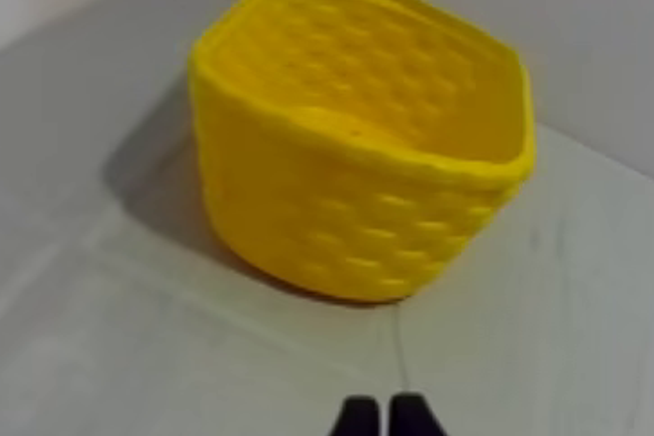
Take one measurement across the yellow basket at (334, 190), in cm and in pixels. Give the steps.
Real size ~ 17.6 cm
Opposite edges: (192, 60), (494, 212)
Apparent size = sqrt((494 - 192)**2 + (212 - 60)**2) = 338 px
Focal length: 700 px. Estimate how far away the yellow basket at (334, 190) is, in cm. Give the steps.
Distance = focal length * real size / apparent size = 700 * 17.6 / 338 = 36.4 cm
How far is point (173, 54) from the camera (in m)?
0.57
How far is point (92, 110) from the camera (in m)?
0.48
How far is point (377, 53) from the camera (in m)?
0.51
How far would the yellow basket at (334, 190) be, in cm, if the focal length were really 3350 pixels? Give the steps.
Distance = focal length * real size / apparent size = 3350 * 17.6 / 338 = 174.4 cm
